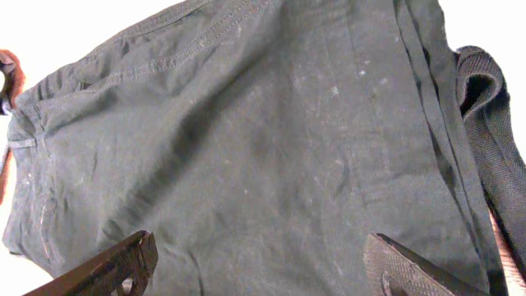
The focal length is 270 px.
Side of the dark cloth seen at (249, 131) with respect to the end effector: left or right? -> Should be left.
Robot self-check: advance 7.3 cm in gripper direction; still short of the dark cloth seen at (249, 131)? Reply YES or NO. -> YES
